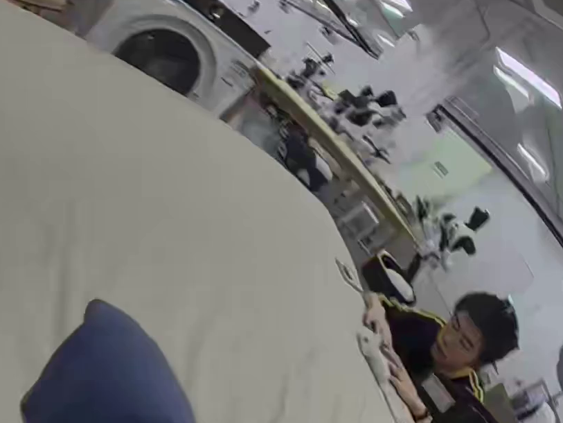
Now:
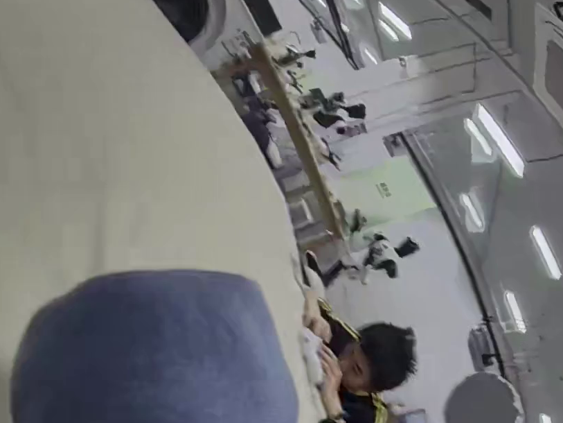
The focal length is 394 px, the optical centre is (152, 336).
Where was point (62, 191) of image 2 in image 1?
[22, 262]
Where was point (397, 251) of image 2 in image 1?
[469, 225]
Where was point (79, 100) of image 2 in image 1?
[36, 181]
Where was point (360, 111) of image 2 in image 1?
[390, 98]
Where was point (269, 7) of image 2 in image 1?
[251, 30]
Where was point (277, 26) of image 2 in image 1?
[265, 45]
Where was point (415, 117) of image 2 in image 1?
[446, 85]
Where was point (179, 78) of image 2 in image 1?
[162, 125]
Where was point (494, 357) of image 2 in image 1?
out of view
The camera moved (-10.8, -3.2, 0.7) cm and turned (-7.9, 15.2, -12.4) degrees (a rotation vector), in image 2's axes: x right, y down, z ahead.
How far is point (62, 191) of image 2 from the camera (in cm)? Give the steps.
Match in image 1: (22, 262)
Lens distortion: too large to triangulate
Depth by eye ≈ 27.0 cm
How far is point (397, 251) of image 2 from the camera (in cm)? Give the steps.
Match in image 1: (469, 225)
Lens distortion: too large to triangulate
Depth by eye ≈ 378.9 cm
